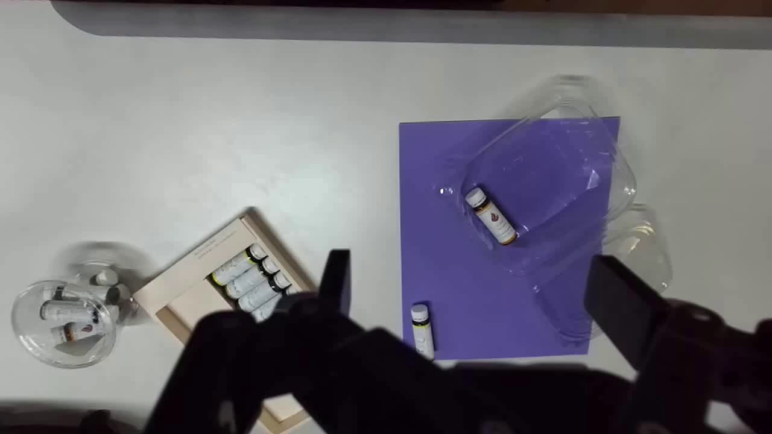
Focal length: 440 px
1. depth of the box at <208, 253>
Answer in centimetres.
around 54.0 centimetres
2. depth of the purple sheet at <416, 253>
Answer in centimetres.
around 57.1 centimetres
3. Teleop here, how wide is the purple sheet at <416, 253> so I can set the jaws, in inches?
around 10.2 inches
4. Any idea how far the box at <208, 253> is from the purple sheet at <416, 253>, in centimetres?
around 25.8 centimetres
